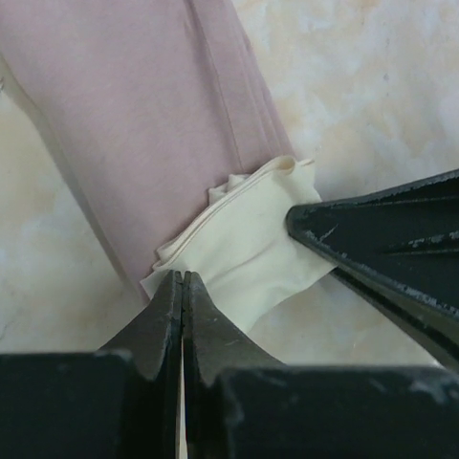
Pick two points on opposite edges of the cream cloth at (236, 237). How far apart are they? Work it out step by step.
True size ≈ 4.8 cm
Opposite edges: (209, 199), (282, 301)
Apparent size = √((282 − 209)² + (301 − 199)²) = 125 px
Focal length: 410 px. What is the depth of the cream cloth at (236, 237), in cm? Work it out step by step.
Depth = focal length × true size / apparent size = 410 × 4.8 / 125 = 15.7 cm
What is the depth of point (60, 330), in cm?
14.6
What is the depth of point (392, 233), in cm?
14.8
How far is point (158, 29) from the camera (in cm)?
15.8
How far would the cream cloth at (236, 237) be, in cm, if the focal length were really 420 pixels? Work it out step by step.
Depth = focal length × true size / apparent size = 420 × 4.8 / 125 = 16.1 cm
